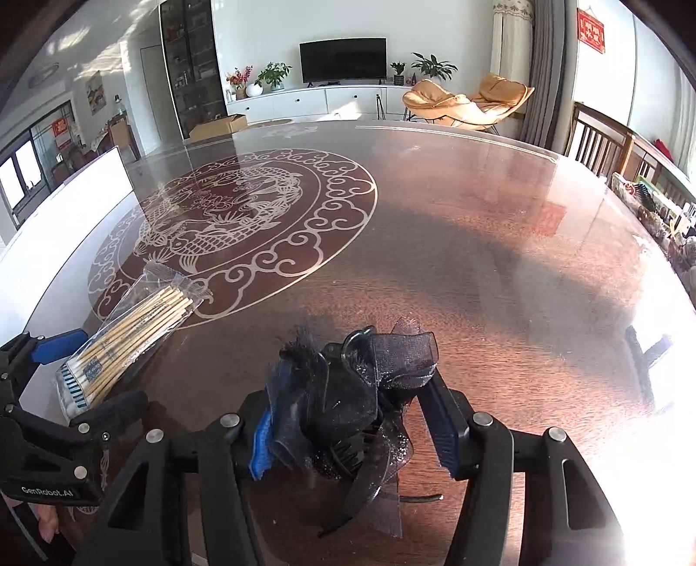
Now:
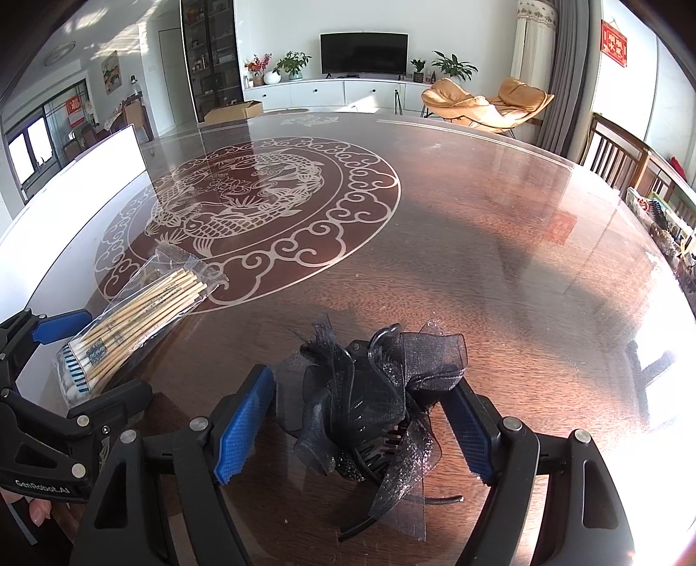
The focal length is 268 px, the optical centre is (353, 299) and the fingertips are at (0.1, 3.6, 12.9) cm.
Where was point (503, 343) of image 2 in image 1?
[482, 338]
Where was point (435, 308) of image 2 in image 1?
[411, 308]
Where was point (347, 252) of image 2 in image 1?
[325, 260]
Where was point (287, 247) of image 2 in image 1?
[267, 259]
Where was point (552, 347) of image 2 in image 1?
[535, 338]
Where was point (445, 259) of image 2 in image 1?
[423, 259]
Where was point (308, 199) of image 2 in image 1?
[287, 211]
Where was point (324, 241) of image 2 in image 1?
[302, 251]
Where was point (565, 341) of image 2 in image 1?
[549, 331]
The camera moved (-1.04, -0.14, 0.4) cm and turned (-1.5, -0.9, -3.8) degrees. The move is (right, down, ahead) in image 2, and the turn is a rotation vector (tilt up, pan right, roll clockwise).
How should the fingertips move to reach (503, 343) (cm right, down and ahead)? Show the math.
Same point in image 1: (482, 338)
Lens distortion: too large to triangulate
Depth ~ 12.9 cm
Right of the camera ~ 8.2 cm
Down from the camera ~ 2.4 cm
From the fingertips = (right, down, depth) - fingertips = (8.2, 2.4, 12.9) - (0.1, 3.6, 12.9) = (8.1, -1.2, 0.0) cm
Between the fingers? no
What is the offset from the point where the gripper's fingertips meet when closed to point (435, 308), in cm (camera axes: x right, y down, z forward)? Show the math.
Same point in image 1: (411, 308)
Lens distortion: too large to triangulate
Depth ~ 14.5 cm
Right of the camera ~ 4.6 cm
Down from the camera ~ 0.5 cm
From the fingertips = (right, down, depth) - fingertips = (4.6, 0.5, 14.5) - (0.1, 3.6, 12.9) = (4.5, -3.1, 1.6) cm
Between the fingers? no
